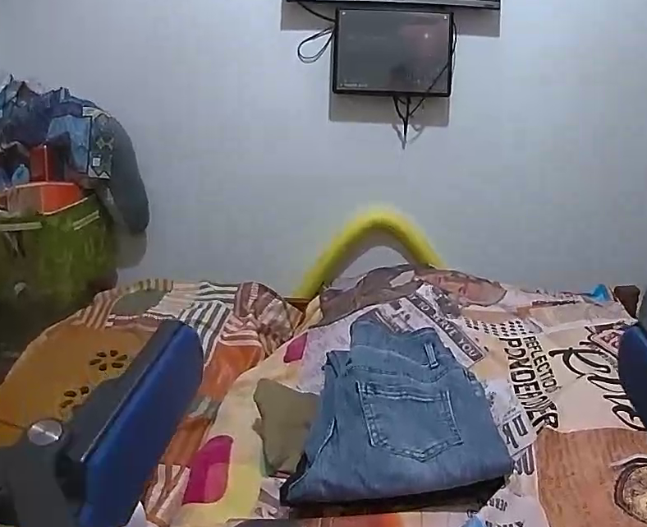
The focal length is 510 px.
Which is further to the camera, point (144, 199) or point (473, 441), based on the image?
point (144, 199)

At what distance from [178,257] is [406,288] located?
112.1 cm

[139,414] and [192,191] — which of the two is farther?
[192,191]

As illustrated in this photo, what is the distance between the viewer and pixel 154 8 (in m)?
1.586

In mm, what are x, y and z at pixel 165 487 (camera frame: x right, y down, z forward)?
(-239, 331, 664)

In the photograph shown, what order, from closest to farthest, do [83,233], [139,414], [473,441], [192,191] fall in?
[139,414], [473,441], [83,233], [192,191]

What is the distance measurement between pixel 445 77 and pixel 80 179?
128.4 cm

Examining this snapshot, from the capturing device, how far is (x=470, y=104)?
5.287 feet

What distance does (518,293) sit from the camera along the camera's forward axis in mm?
1004

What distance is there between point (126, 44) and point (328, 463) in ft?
5.442

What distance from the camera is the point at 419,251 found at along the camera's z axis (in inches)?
69.75

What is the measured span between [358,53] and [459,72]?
14.12 inches

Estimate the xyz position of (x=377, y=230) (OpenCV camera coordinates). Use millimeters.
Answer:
(188, -115, 1760)

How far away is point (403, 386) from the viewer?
25.00 inches

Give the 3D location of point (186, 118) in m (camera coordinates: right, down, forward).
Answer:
(-0.499, -0.494, 1.704)

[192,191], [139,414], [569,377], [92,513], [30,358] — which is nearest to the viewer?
[92,513]

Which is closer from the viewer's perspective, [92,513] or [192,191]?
[92,513]

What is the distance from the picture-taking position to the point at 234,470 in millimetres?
609

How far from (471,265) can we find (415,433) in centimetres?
133.8

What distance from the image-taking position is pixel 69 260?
1.507m

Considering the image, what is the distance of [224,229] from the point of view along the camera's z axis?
1823 millimetres

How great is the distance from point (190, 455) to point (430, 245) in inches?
49.56

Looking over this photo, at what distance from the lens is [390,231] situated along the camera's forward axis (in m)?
1.759
